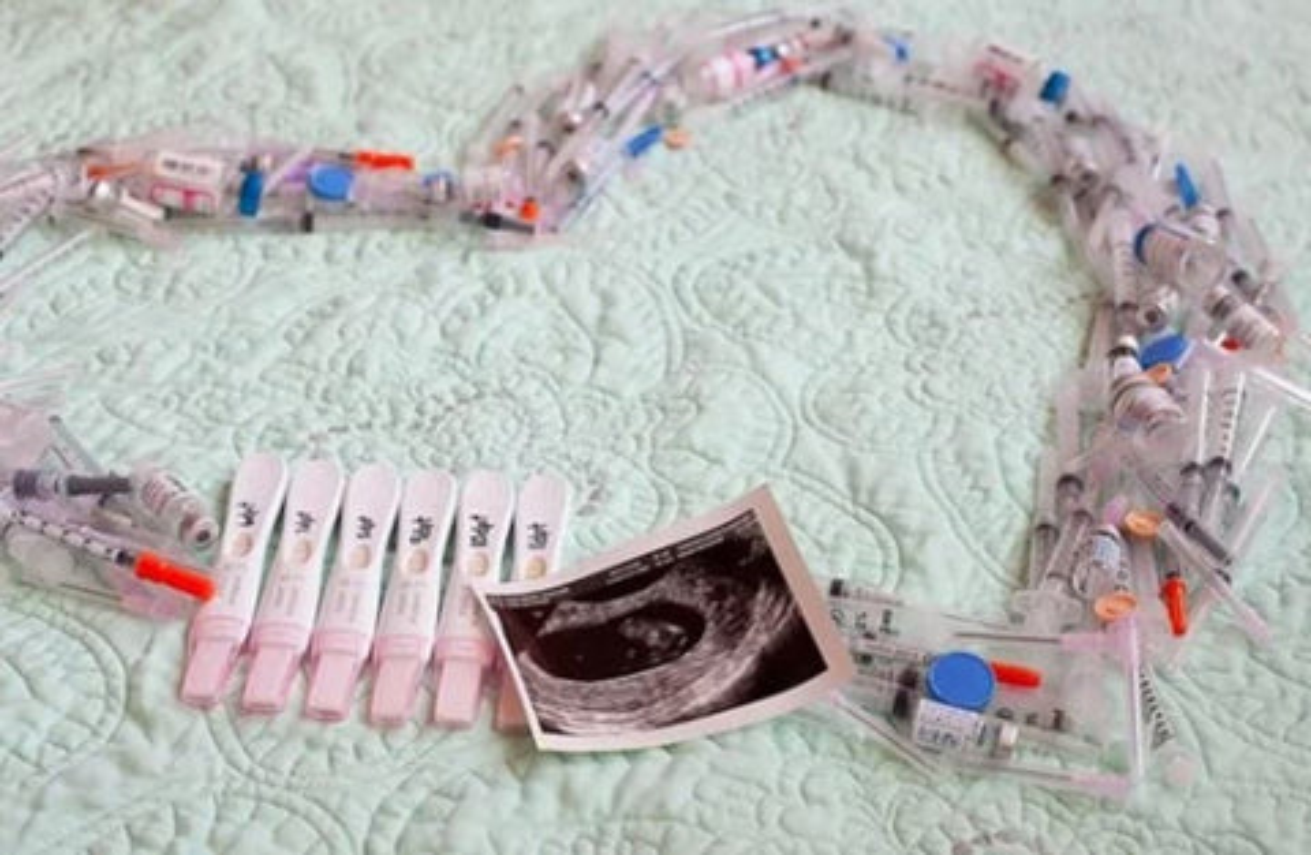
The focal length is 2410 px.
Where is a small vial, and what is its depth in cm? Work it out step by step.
Pixel: (960, 730)
Edge pixels: (910, 722), (1017, 741)
Span in pixels = sqrt((1017 - 910)**2 + (741 - 722)**2) = 109 px
Actual span ~ 3.7 cm
Depth = focal length * actual span / span in pixels = 2410 * 3.7 / 109 = 81.8 cm
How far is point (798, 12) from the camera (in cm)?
112.2
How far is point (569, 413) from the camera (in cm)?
94.1
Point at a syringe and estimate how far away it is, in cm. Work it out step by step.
Pixel: (1072, 531)
Edge pixels: (1047, 629), (1077, 386)
Span in pixels = sqrt((1077 - 1047)**2 + (629 - 386)**2) = 245 px
Actual span ~ 8.8 cm
Depth = focal length * actual span / span in pixels = 2410 * 8.8 / 245 = 86.6 cm
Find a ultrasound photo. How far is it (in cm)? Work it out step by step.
Pixel: (670, 635)
Edge pixels: (512, 667), (820, 602)
Span in pixels = sqrt((820 - 512)**2 + (667 - 602)**2) = 315 px
Actual span ~ 11.1 cm
Depth = focal length * actual span / span in pixels = 2410 * 11.1 / 315 = 84.9 cm
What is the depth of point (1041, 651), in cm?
84.7
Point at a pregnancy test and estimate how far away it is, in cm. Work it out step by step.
Pixel: (353, 591)
Edge pixels: (323, 719), (381, 465)
Span in pixels = sqrt((381 - 323)**2 + (719 - 465)**2) = 261 px
Actual span ~ 9.2 cm
Depth = focal length * actual span / span in pixels = 2410 * 9.2 / 261 = 85.0 cm
